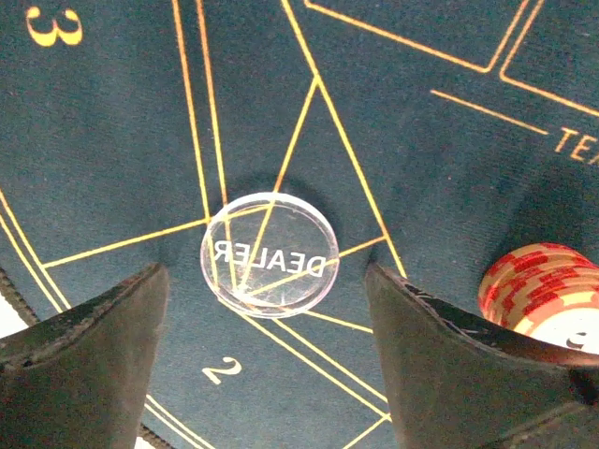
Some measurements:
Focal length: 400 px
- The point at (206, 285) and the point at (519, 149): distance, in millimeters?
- 120 mm.
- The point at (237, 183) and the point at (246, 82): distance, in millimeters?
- 34 mm.
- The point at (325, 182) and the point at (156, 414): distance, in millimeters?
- 139 mm.
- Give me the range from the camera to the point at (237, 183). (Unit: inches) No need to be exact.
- 5 in.
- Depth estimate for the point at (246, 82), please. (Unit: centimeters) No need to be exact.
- 12 cm.
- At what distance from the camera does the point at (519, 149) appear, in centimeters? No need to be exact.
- 14 cm.
